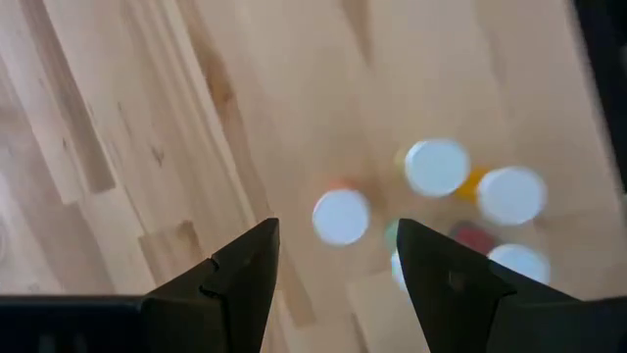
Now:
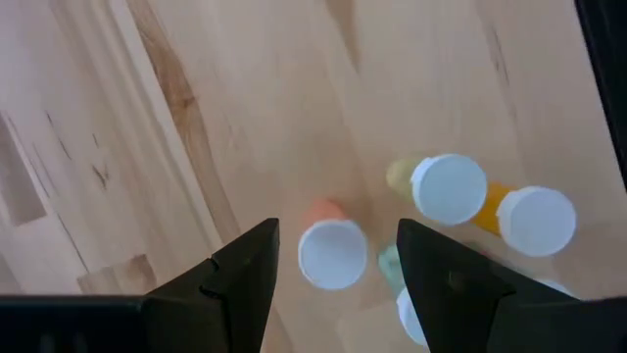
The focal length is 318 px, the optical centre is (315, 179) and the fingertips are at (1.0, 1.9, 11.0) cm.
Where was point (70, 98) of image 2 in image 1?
[135, 91]
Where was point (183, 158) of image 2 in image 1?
[224, 143]
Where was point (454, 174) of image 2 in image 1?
[439, 155]
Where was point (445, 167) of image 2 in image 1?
[432, 149]
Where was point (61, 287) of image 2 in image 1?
[126, 244]
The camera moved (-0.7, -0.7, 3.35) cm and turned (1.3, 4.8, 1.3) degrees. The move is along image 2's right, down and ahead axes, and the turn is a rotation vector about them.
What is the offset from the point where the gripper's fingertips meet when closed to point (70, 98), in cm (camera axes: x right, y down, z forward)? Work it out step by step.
Same point in image 1: (135, 91)
Lens distortion: small
With the camera's turn undone = (135, 91) rotated by (-1.3, -4.8, -1.3) degrees = (97, 99)
Disparity in x = 97 − 70 = 27 px
Pixels from centre = 97 − 315 = -218 px
Depth = (focal length × move right − pixels from centre × move ahead) ÷ disparity = (318 × (-0.7) − (-218) × 3.35) ÷ 27 = (-222.6 − (-730.3)) ÷ 27 = 507.7 ÷ 27 = 18.8 cm
Right of the camera ≈ -14.7 cm
Down from the camera ≈ -4.8 cm
Offset = (right, down, depth) − fingertips = (-14.7, -4.8, 18.8) − (1.0, 1.9, 11.0) = (-15.7, -6.7, 7.8) cm
Between the fingers? no
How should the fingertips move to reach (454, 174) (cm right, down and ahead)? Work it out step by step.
Same point in image 1: (439, 155)
Lens distortion: small
With the camera's turn undone = (439, 155) rotated by (-1.3, -4.8, -1.3) degrees = (409, 160)
Disparity in x = 409 − 454 = -45 px
Pixels from centre = 409 − 315 = 94 px
Depth = (focal length × move right − pixels from centre × move ahead) ÷ disparity = (318 × (-0.7) − 94 × 3.35) ÷ (-45) = (-222.6 − 314.9) ÷ (-45) = -537.5 ÷ (-45) = 11.9 cm
Right of the camera = (x − centre x) × depth ÷ focal length = (454 − 315) × 11.9 ÷ 318 = 5.2 cm
Down from the camera = (y − centre y) × depth ÷ focal length = (174 − 179) × 11.9 ÷ 318 = -0.2 cm
Offset = (right, down, depth) − fingertips = (5.2, -0.2, 11.9) − (1.0, 1.9, 11.0) = (4.2, -2.1, 0.9) cm
Between the fingers? no
